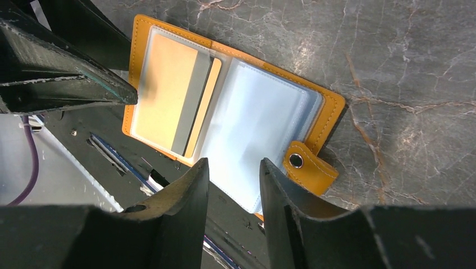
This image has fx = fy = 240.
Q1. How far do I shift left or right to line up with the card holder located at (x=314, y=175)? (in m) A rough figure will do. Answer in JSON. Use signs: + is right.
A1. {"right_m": 0.05}

